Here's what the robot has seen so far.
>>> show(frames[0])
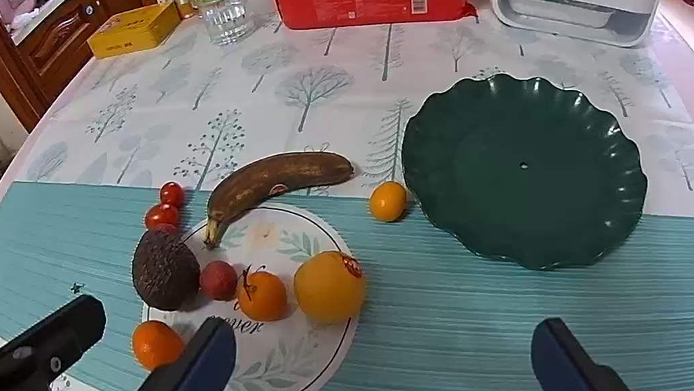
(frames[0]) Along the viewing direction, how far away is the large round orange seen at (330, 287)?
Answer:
It's 0.29 m away.
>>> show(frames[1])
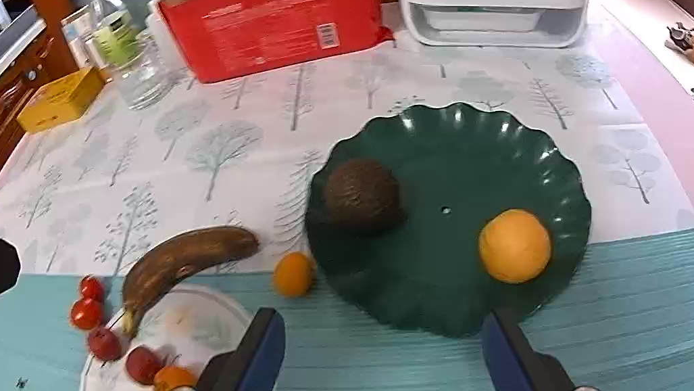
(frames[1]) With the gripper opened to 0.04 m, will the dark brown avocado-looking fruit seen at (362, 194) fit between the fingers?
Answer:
No
